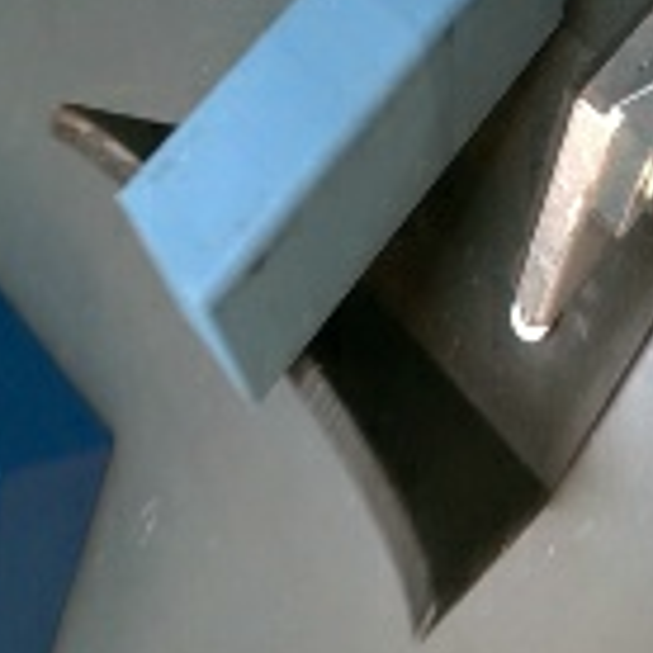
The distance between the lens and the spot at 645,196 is eleven centimetres.
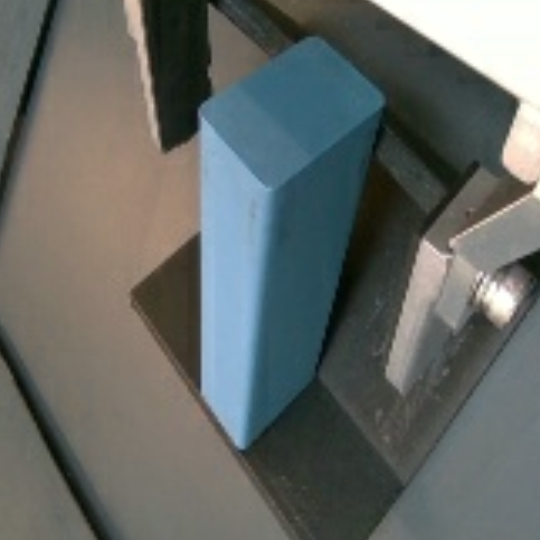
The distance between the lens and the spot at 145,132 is twenty-six centimetres.
